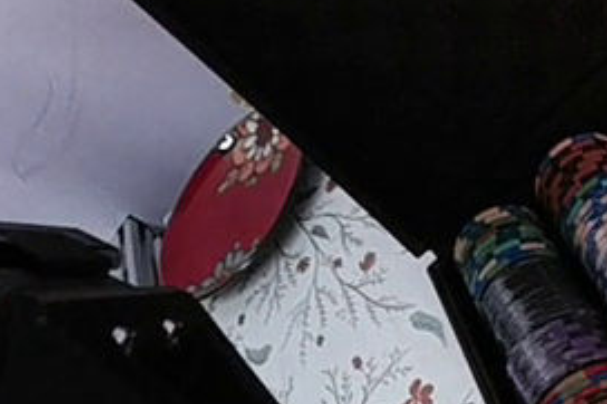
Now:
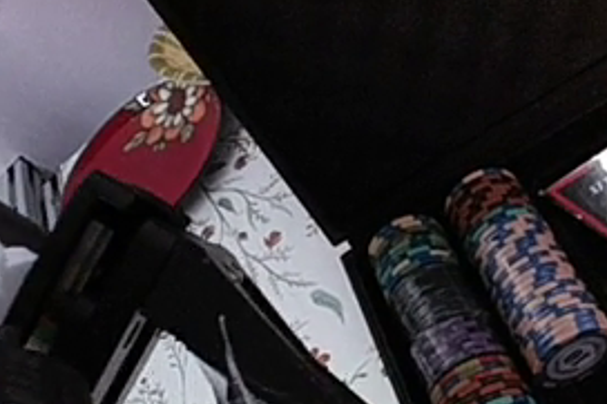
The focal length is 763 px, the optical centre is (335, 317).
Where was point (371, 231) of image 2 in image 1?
[454, 232]
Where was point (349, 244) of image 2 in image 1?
[433, 253]
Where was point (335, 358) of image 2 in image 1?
[440, 389]
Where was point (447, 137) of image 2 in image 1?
[527, 108]
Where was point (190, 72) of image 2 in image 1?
hidden
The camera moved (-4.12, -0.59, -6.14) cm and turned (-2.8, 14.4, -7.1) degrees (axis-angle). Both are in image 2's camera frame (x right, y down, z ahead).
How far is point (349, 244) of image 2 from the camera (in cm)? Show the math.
Same point in image 1: (433, 253)
Lens distortion: small
With the camera's turn undone = (433, 253) rotated by (2.8, -14.4, 7.1) degrees = (250, 216)
Shift in x = 250 - 349 = -99 px
Pixels from centre = 250 - 335 = -85 px
Depth = (focal length * move right - pixels from centre * move ahead) / shift = (763 * (-4.12) - (-85) * (-6.14)) / (-99) = (-3143.56 - 521.9) / (-99) = -3665.46 / (-99) = 37.0 cm
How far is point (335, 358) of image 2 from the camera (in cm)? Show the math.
Same point in image 1: (440, 389)
Lens distortion: small
With the camera's turn undone = (440, 389) rotated by (2.8, -14.4, 7.1) degrees = (240, 352)
Shift in x = 240 - 335 = -95 px
Pixels from centre = 240 - 335 = -95 px
Depth = (focal length * move right - pixels from centre * move ahead) / shift = (763 * (-4.12) - (-95) * (-6.14)) / (-95) = (-3143.56 - 583.3) / (-95) = -3726.86 / (-95) = 39.2 cm
